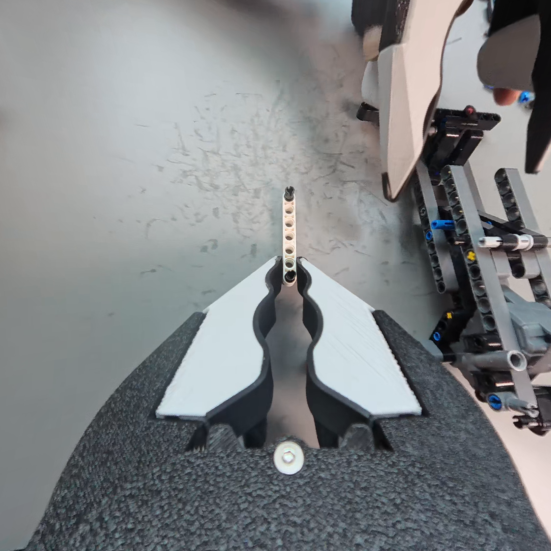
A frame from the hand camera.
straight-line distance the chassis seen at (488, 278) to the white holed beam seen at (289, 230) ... 10cm
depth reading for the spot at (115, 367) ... 14cm
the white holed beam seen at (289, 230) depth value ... 15cm
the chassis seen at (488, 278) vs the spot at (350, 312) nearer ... the spot at (350, 312)
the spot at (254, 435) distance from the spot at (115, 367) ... 8cm
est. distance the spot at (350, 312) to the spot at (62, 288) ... 14cm
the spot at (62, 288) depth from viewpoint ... 14cm
